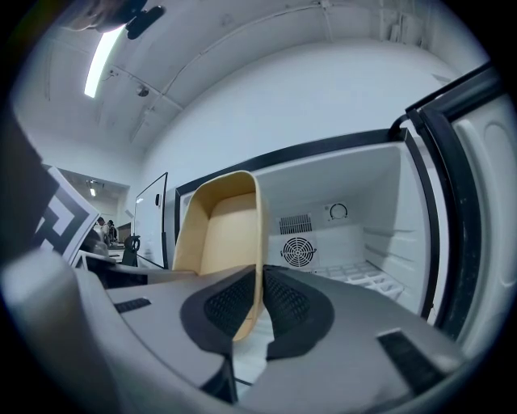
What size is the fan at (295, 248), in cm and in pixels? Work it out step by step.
Actual size ≈ 8.5 cm
Edges: (287, 240), (309, 262)
Size in pixels = sqrt((309 - 287)^2 + (262 - 240)^2) = 31 px
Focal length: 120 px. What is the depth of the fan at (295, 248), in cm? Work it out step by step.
Depth = focal length * actual size / size in pixels = 120 * 8.5 / 31 = 32.9 cm
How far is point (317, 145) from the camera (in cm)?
13.2
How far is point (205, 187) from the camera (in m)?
0.158
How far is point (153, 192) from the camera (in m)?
1.136
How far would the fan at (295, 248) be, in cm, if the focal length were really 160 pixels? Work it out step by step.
Depth = focal length * actual size / size in pixels = 160 * 8.5 / 31 = 43.9 cm
